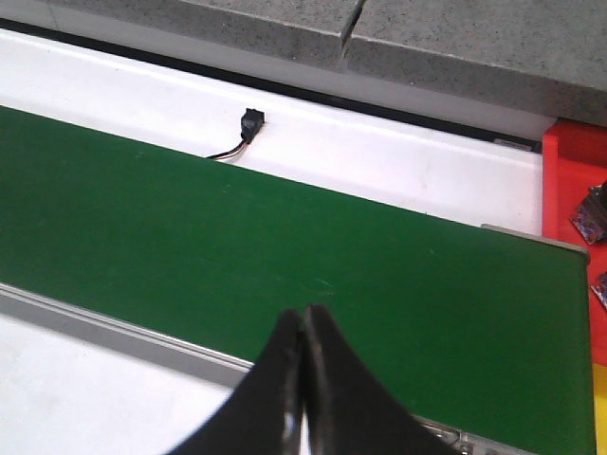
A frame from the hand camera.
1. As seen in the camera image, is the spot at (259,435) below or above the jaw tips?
below
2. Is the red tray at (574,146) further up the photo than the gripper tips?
yes
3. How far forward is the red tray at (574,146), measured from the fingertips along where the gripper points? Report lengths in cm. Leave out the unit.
35.7
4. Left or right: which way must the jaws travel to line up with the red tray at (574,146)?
right
